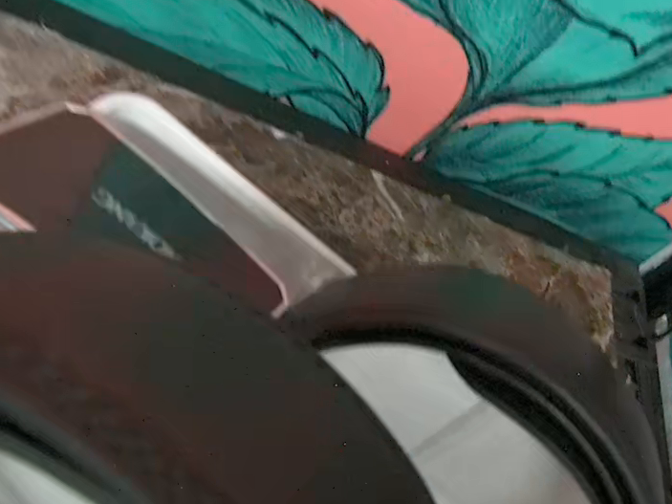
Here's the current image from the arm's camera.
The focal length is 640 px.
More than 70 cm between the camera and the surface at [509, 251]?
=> No.
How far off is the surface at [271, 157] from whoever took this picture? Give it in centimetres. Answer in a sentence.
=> From the lens, the surface at [271, 157] is about 30.0 cm away.
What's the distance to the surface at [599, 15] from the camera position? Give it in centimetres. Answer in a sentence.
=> The surface at [599, 15] lies at roughly 27.4 cm from the camera.
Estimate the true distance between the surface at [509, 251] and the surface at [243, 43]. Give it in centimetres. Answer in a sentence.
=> The vector from the surface at [509, 251] to the surface at [243, 43] has a length of 15.5 cm.
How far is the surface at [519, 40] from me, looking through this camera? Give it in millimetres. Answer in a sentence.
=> From the viewpoint of this photo, the surface at [519, 40] is 290 mm away.
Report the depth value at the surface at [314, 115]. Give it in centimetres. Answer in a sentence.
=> Seen from the camera, the surface at [314, 115] lies at a depth of 34.2 cm.
